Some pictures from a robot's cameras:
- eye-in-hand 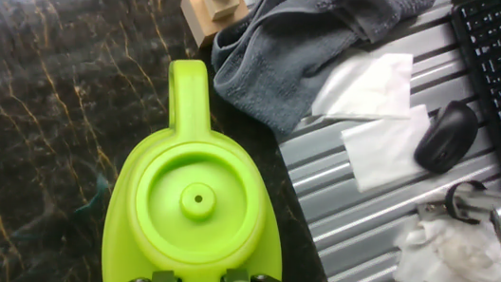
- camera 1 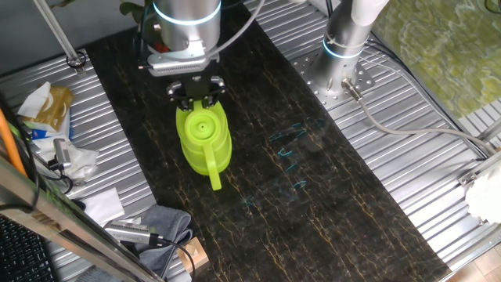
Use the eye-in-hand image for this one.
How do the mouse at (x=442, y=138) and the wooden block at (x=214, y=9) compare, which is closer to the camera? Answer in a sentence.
Checking the mouse at (x=442, y=138) against the wooden block at (x=214, y=9), the one with less depth is the wooden block.

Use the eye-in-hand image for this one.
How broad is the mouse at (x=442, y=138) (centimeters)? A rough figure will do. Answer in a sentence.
To grasp the mouse at (x=442, y=138), the gripper must open about 6 cm.

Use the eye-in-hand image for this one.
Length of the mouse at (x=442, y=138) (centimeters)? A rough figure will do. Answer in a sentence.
Measured end to end, the mouse at (x=442, y=138) is approximately 10 cm.

